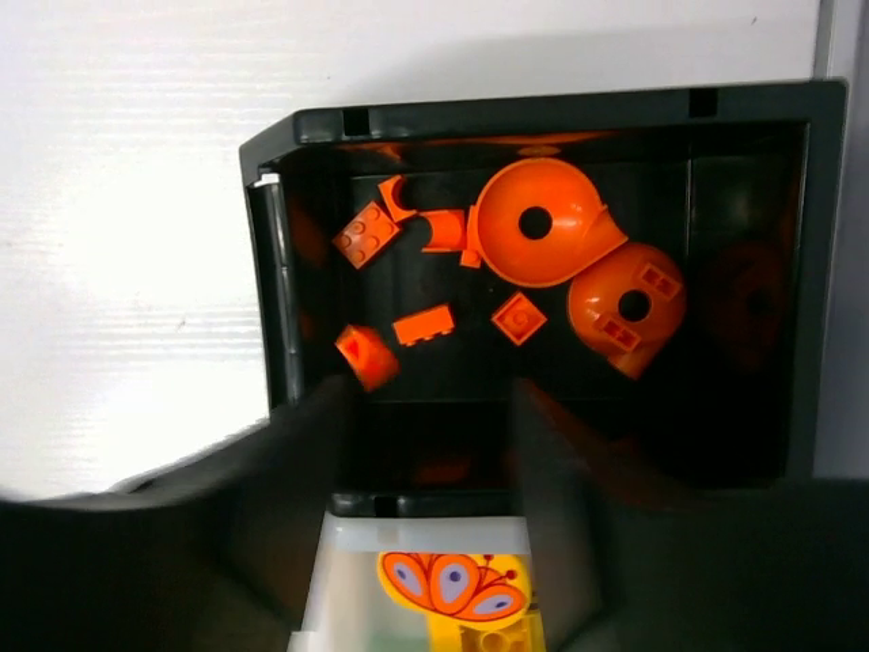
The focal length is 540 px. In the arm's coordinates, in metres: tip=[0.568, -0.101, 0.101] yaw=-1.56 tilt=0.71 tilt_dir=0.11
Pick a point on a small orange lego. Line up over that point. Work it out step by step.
Small orange lego: pixel (518, 318)
Spot straight below the gripper: (449, 335)
Error right in the picture ≈ 0.028 m
Error up in the picture ≈ 0.009 m
Picture right, in the arm's axes = (cos(yaw), sin(yaw)) = (cos(-1.56), sin(-1.56)) = (0.011, -1.000)
Picture up, in the arm's axes = (-sin(yaw), cos(yaw)) = (1.000, 0.011)
Move = error right × picture right + error up × picture up = 0.028 × (0.011, -1.000) + 0.009 × (1.000, 0.011) = (0.009, -0.028) m
New position = tip + move = (0.568, -0.101) + (0.009, -0.028) = (0.577, -0.129) m
Length of the move = √(0.009² + (-0.028)²) = 0.029 m
Lined up before the move (within 0.02 m)? 0.029 ≥ 0.02, so no
